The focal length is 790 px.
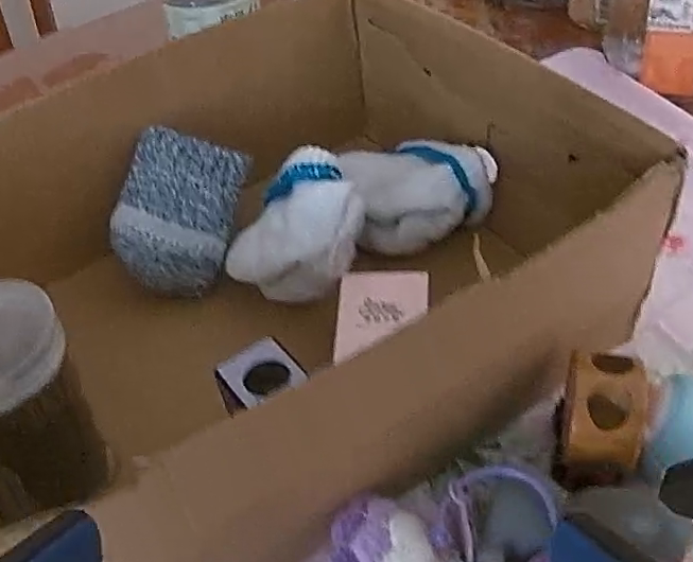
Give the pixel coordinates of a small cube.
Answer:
(262, 374)

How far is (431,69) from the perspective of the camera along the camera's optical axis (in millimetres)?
399

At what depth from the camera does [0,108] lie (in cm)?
56.5

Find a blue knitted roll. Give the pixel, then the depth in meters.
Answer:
[177,205], 0.371 meters

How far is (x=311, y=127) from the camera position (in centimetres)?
45.2

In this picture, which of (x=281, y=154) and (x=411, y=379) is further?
(x=281, y=154)

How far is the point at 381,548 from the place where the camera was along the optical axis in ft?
0.824

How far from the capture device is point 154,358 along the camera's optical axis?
0.363m

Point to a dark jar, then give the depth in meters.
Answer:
(7, 385), 0.246 meters

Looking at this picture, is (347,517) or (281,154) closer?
(347,517)

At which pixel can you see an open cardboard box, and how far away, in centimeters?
(336, 472), 25.4 centimeters

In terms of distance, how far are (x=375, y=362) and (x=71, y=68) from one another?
48.0 cm

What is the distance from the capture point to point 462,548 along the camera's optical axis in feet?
0.824

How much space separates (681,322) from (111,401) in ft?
0.892

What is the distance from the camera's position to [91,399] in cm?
34.8

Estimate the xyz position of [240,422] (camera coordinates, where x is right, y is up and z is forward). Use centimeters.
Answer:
(-2.8, -3.7, 20.5)

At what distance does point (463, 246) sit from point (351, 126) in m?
0.116

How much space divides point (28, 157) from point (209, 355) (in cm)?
13.0

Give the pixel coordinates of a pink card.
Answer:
(384, 311)

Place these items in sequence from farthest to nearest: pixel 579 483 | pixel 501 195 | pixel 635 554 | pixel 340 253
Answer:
pixel 501 195 → pixel 340 253 → pixel 579 483 → pixel 635 554

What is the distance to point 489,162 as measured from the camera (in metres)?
0.389

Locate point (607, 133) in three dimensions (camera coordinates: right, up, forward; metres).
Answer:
(0.108, 0.062, 0.313)
